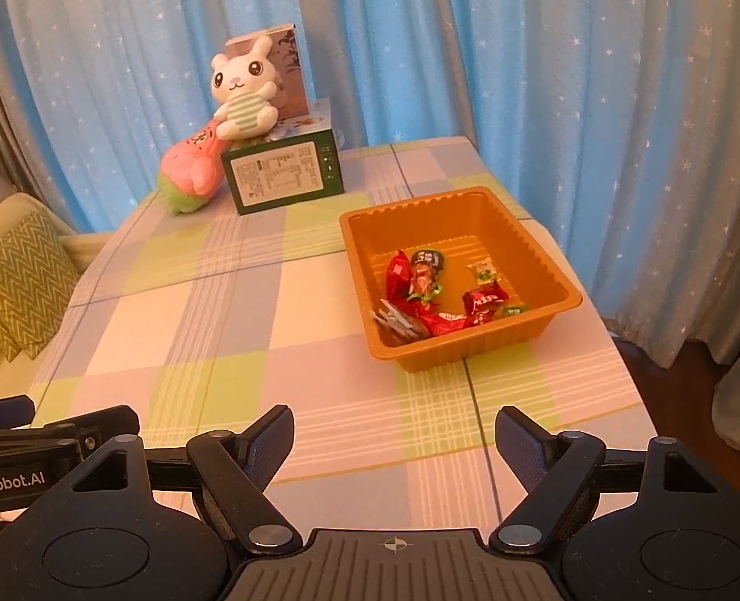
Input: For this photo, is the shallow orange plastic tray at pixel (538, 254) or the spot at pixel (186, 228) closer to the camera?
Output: The shallow orange plastic tray at pixel (538, 254).
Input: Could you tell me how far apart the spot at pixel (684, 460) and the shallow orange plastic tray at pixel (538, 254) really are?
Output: 40.4 cm.
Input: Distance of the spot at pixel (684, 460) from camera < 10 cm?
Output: Yes.
